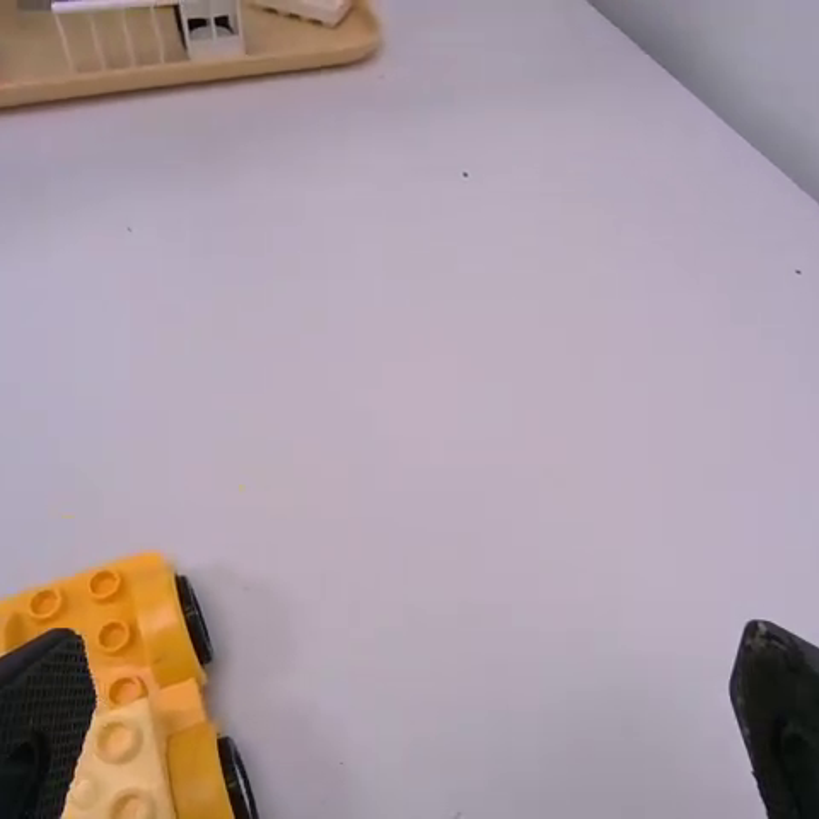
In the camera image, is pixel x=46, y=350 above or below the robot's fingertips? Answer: above
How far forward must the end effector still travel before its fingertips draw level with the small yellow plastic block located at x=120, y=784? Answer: 0.03 metres
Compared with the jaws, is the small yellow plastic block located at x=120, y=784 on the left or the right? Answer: left
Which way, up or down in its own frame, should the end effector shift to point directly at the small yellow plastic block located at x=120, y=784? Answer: down
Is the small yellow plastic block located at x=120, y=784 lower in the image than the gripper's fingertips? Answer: yes
